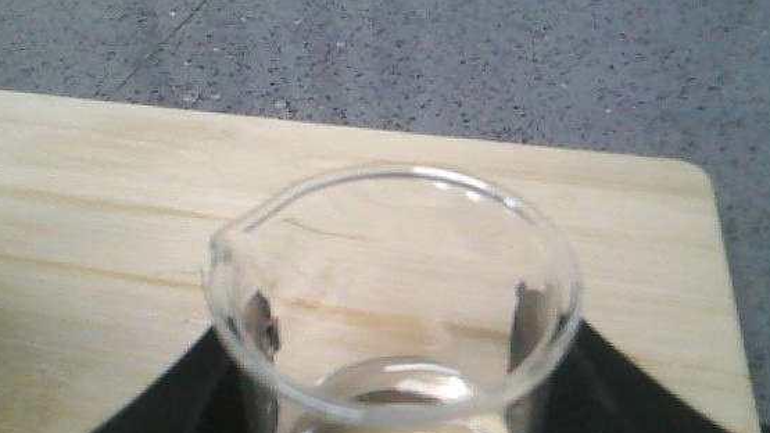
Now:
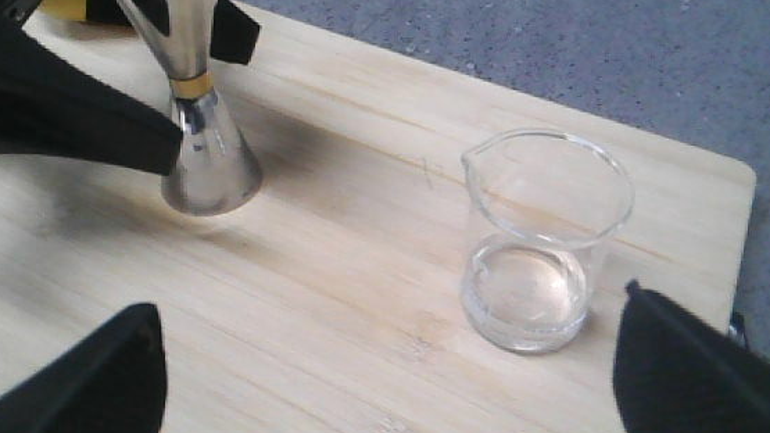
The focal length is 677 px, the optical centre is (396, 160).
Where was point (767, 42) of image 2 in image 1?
[651, 1]
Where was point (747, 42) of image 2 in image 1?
[627, 6]
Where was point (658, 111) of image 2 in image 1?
[545, 114]
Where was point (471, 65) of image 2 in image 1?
[281, 104]
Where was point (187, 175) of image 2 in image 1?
out of view
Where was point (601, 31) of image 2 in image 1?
[448, 26]
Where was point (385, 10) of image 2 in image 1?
[152, 53]
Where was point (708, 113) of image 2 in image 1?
[609, 102]
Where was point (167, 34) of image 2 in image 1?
moved
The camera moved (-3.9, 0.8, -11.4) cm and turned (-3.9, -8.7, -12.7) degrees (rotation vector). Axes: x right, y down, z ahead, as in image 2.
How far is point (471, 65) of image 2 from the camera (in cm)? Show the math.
Same point in image 1: (281, 104)
Lens distortion: small
Without the rotation = (281, 104) rotated by (3.9, 8.7, 12.7) degrees = (404, 46)
Shift in x = 404 - 471 = -67 px
Pixels from centre = 404 - 396 = 8 px
Depth = (focal length * move right - pixels from centre * move ahead) / shift = (677 * (-3.9) - 8 * (-11.4)) / (-67) = (-2640.3 - (-91.2)) / (-67) = -2549.1 / (-67) = 38.0 cm
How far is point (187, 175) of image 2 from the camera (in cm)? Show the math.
Same point in image 1: out of view, so can't triangulate
Estimated depth ~ 26.0 cm
